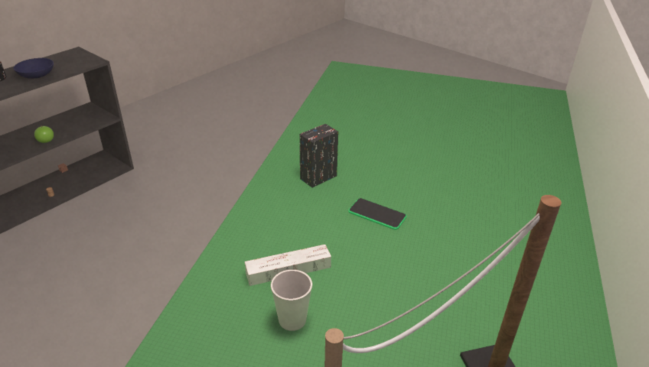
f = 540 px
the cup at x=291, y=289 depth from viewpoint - 1.17 m
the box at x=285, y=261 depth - 1.27 m
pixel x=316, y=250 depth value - 1.30 m
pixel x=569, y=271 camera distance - 1.31 m
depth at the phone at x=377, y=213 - 1.47 m
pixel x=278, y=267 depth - 1.26 m
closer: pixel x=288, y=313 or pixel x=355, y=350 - Pixel x=355, y=350
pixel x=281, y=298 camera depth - 1.09 m
